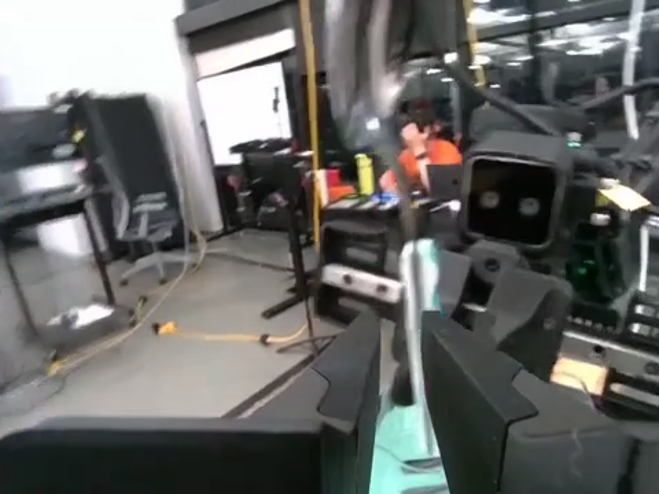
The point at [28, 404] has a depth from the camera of 2.3 m.
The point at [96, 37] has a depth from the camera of 3.6 m.
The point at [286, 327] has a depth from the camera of 2.8 m.
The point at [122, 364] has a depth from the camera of 2.6 m.
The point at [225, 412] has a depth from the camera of 2.1 m.
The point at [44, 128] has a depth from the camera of 2.5 m.
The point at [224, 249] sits 4.5 m from the camera.
